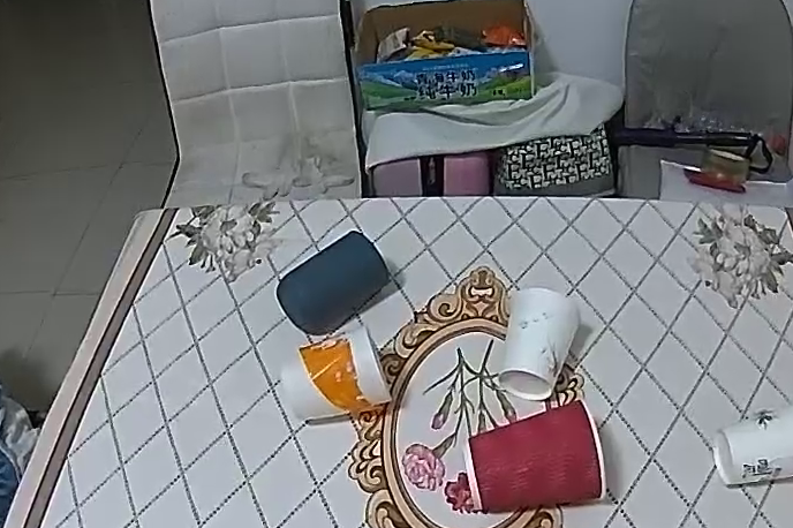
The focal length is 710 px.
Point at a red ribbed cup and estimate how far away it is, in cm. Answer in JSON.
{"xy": [537, 458], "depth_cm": 55.4}
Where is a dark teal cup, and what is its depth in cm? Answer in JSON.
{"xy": [334, 277], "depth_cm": 71.3}
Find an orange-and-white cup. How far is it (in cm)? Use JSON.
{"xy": [334, 374], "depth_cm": 62.3}
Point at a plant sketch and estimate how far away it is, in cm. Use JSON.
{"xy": [540, 342], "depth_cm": 64.3}
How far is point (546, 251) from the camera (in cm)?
79.6
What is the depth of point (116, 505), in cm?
62.5
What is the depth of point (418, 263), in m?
0.798
